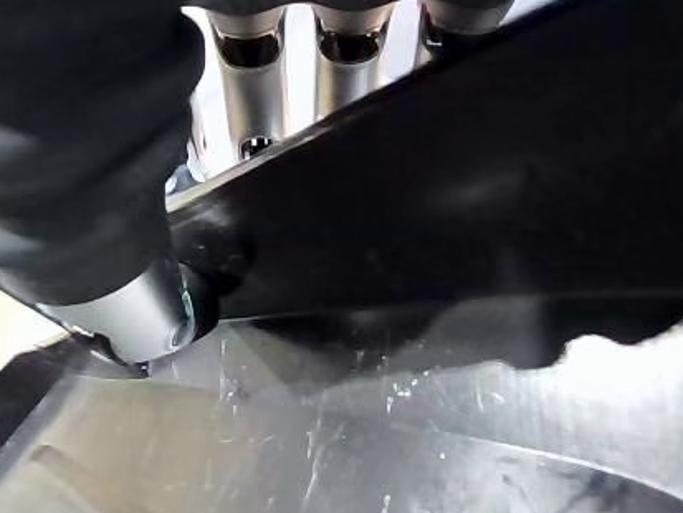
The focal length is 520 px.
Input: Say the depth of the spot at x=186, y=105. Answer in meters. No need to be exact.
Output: I'd say 0.07 meters.
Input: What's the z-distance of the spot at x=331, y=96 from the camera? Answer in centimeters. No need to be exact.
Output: Approximately 13 centimeters.
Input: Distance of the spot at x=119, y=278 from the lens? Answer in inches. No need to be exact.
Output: It's roughly 4 inches from the lens.
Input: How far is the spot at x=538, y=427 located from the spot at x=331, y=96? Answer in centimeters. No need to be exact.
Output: It comes to 9 centimeters.
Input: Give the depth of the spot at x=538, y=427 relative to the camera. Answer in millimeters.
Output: I'd say 112 millimeters.
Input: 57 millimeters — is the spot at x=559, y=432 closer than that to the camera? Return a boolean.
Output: False
